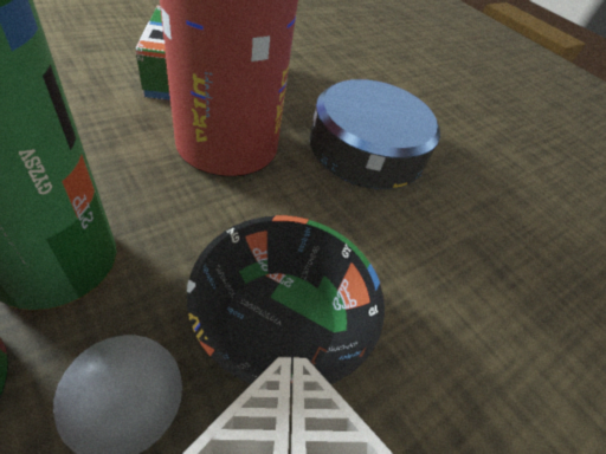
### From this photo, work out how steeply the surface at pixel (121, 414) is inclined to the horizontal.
37 deg

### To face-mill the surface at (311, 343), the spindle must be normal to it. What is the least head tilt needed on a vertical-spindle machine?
0 deg

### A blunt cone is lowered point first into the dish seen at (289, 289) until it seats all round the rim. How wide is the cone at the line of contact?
0.076m

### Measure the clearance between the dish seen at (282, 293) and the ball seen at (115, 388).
0.011m

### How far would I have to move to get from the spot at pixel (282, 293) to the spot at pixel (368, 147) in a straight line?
0.103m

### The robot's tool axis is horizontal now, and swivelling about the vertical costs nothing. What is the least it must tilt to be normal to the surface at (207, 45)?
0 deg

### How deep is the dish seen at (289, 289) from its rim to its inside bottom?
0.027m

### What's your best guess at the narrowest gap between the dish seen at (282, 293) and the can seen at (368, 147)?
0.068m

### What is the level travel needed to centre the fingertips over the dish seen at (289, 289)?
0.043m

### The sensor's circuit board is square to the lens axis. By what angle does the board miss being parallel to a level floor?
41 deg

